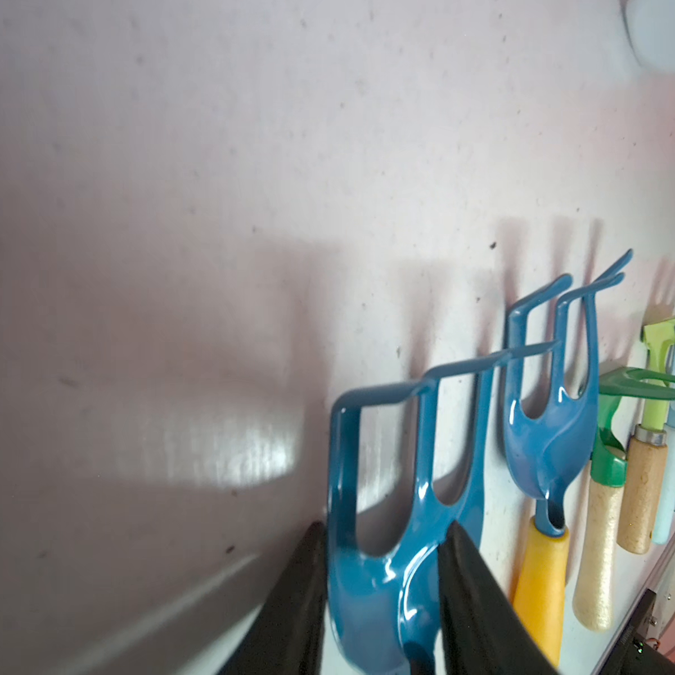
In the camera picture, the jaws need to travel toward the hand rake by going down.
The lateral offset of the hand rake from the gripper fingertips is 0.3 cm to the left.
